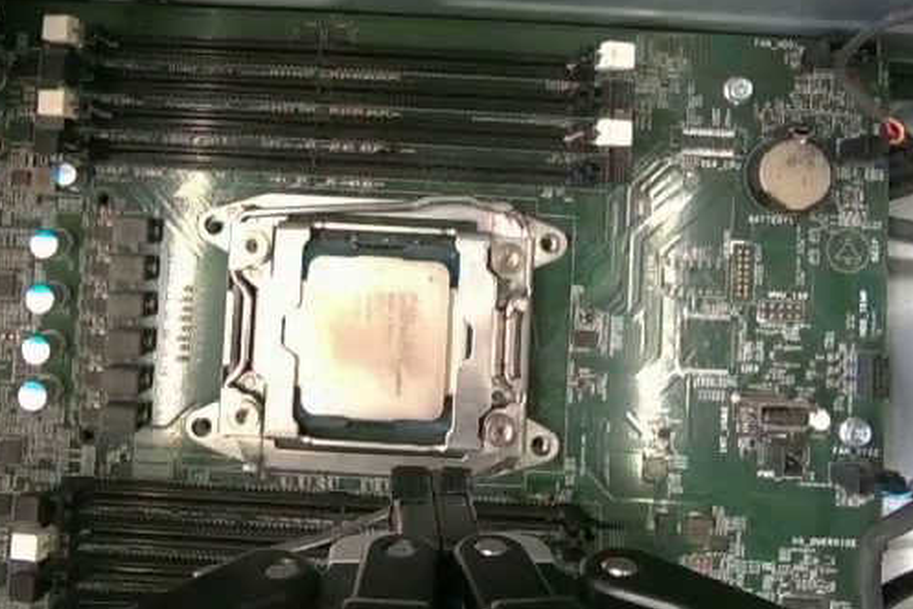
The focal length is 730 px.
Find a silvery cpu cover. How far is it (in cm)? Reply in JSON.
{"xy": [485, 322], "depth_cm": 19.6}
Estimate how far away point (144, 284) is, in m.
0.202
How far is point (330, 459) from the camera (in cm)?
20.0
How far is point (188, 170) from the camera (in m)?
0.206
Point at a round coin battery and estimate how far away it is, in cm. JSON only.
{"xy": [790, 168], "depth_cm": 20.0}
